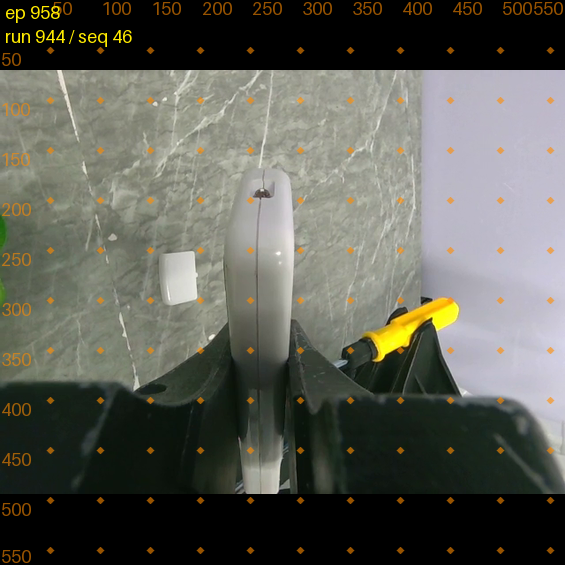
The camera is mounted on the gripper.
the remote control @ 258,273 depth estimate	78 mm
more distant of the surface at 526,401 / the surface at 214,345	the surface at 526,401
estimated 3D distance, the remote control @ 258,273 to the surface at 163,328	275 mm
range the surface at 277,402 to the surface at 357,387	35 mm
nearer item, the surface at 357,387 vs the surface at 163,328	the surface at 357,387
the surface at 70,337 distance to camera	273 mm
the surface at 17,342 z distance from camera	249 mm
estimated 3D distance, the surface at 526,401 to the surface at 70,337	810 mm
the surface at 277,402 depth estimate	105 mm
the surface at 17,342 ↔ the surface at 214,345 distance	223 mm
